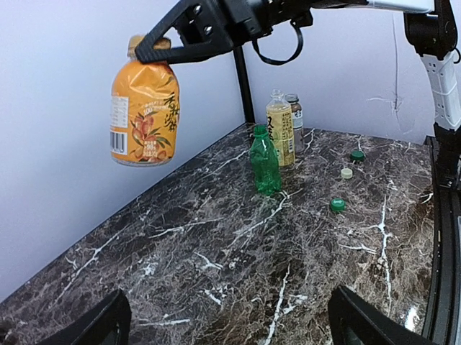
Q: If the green cap at (338, 205) and the orange bottle at (145, 89) were both pushed rightward across the camera's view, which of the orange bottle at (145, 89) or the green cap at (338, 205) would be in the lead?
A: the green cap
Q: In the camera's view, should the gripper head left or right to get from the green bottle at (263, 154) to the green cap at (338, 205)?
A: right
Q: If the photo were rotated 180 degrees, would the green bottle at (263, 154) be to the left or right of the orange bottle at (145, 89)?
A: left
Q: To drag a selection box from the center of the green cap at (338, 205) to the center of the orange bottle at (145, 89) in top-origin pixel coordinates, would the y displacement be positive or negative?
A: negative
Q: Consider two claims. First: the orange bottle at (145, 89) is farther from the lens than the green bottle at (263, 154). Second: the green bottle at (263, 154) is farther from the lens than the orange bottle at (145, 89). Which one is wrong, the first claim or the second claim?
A: the first claim
Q: Rotating the picture 90 degrees counterclockwise, which would sit farther right, the orange bottle at (145, 89) or the green bottle at (263, 154)?
A: the green bottle
